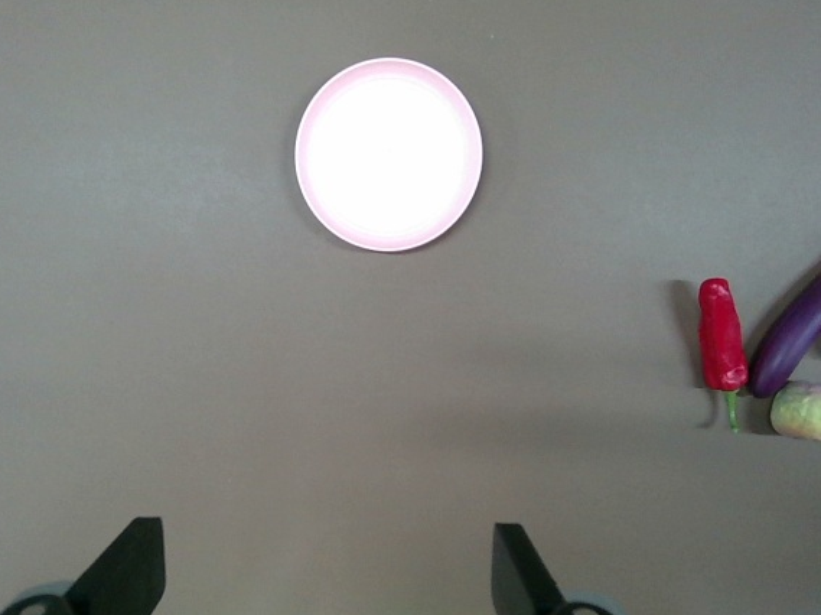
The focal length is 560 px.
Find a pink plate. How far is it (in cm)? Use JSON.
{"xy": [390, 136], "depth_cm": 60.6}
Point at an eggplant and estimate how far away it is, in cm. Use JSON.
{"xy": [787, 341], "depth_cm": 60.7}
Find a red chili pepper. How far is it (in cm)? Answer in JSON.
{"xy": [720, 326], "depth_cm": 59.7}
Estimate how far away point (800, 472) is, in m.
0.666
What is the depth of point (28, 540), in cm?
70.0
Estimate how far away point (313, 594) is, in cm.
70.3
